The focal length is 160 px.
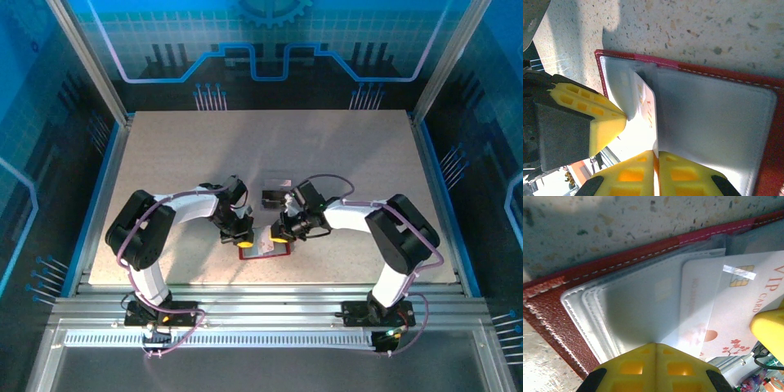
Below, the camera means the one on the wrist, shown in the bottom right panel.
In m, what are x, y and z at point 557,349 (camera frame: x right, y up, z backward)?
(-0.039, -0.023, -0.065)

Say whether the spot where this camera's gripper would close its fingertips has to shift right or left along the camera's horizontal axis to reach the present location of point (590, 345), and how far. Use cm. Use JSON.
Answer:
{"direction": "left", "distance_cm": 2.9}

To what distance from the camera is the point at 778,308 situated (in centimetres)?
8.8

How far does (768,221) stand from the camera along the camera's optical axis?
0.260 ft

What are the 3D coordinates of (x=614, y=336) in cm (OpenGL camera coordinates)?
(-1.8, -1.9, -7.2)

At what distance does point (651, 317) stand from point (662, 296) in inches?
0.47

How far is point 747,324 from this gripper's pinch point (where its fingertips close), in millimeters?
59

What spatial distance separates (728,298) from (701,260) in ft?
0.096

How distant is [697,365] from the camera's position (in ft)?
0.217

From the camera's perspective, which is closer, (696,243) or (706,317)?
(696,243)

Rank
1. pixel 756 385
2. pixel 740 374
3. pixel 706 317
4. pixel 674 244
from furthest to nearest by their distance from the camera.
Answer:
1. pixel 756 385
2. pixel 740 374
3. pixel 706 317
4. pixel 674 244

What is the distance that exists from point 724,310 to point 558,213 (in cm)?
8.4

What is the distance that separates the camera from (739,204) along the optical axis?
7.0 cm

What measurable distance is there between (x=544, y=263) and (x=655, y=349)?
0.199ft

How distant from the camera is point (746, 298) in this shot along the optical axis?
3.21 inches

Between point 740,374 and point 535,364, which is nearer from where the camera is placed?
point 535,364

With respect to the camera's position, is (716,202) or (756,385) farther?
(756,385)

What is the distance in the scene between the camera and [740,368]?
1.304 feet

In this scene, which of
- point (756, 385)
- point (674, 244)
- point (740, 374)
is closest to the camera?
point (674, 244)

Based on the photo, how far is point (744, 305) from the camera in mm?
85

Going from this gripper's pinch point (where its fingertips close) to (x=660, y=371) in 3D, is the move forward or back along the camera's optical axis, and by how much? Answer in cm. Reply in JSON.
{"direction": "back", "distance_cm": 3.1}

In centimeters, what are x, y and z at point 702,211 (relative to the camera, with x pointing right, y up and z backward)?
(2.0, 3.3, -6.3)

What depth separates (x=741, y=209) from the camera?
0.238ft

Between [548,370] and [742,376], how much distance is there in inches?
25.72

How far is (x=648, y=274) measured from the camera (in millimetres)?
61

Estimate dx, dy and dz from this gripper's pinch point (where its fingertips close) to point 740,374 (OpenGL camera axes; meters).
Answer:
(0.266, -0.215, -0.391)
